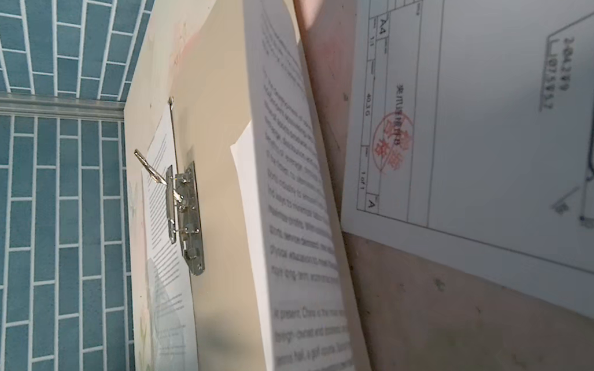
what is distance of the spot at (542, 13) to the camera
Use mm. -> 113 mm
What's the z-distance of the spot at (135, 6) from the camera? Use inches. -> 23.4 in
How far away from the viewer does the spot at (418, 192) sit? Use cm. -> 15.0 cm
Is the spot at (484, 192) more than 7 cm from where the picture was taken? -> Yes
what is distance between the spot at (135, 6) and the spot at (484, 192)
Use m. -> 0.626 m
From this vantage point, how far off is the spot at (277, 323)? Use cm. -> 8.9 cm
